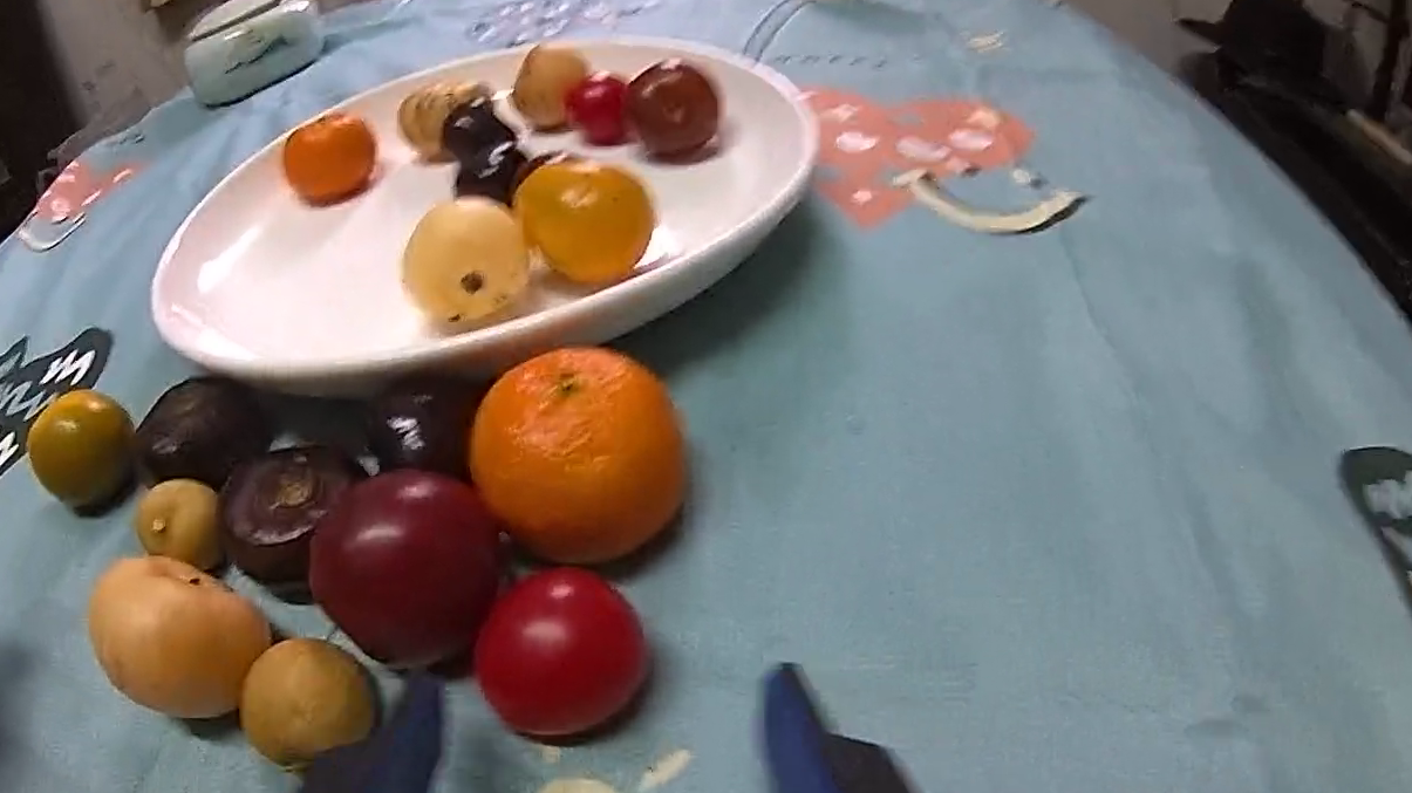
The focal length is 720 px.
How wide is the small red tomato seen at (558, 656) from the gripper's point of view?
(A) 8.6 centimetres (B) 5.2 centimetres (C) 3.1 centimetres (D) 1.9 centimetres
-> C
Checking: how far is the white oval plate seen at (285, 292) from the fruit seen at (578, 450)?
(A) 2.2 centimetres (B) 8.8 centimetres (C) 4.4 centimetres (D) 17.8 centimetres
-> D
